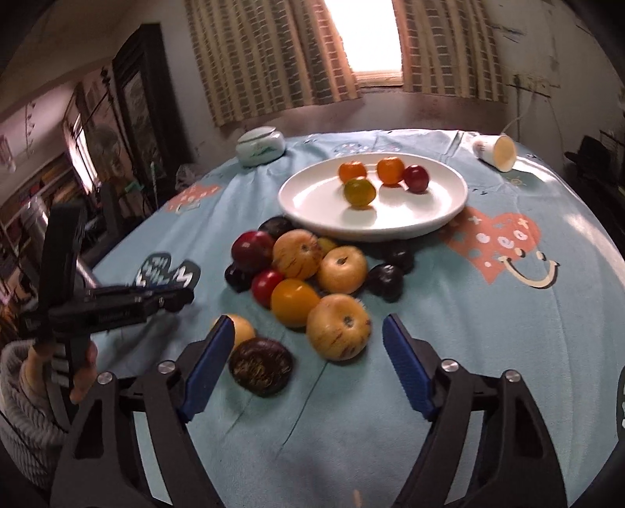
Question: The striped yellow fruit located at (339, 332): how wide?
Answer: 4.4 centimeters

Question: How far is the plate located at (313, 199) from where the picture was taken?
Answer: 34.5 centimeters

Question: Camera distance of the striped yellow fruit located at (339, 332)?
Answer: 14.6 centimeters

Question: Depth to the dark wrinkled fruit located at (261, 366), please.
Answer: 14.3 centimeters

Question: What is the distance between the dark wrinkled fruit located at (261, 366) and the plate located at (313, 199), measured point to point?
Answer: 25.6 centimeters

